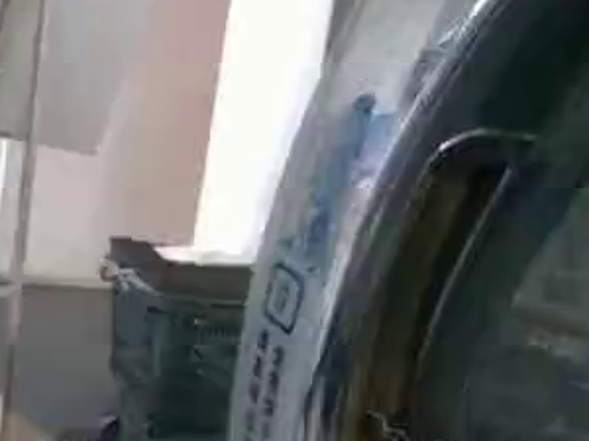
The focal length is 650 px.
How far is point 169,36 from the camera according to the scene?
3.119m

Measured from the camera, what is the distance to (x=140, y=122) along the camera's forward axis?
121.68 inches

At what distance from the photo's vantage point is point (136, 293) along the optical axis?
4.630ft

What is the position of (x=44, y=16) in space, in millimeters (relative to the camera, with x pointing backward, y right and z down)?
(-1306, -510, -413)

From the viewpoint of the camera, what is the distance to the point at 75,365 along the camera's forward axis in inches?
73.30

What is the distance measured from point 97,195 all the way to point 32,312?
78.4 centimetres

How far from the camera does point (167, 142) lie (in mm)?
3155

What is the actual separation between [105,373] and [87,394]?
8.37 inches

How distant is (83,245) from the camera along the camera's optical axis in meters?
3.005

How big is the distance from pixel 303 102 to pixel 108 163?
5.204ft

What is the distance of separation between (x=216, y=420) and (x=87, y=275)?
1721 mm

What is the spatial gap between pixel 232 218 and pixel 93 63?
2.080ft

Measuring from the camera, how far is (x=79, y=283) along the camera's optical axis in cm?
301.2

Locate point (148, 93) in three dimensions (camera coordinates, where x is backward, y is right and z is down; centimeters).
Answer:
(-309.6, -70.3, -60.2)

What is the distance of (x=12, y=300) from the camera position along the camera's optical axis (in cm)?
129.7

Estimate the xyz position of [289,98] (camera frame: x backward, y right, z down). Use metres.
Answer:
(-1.774, -0.020, -0.319)

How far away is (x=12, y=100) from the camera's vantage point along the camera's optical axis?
1298mm

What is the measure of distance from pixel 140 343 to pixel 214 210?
0.645 meters
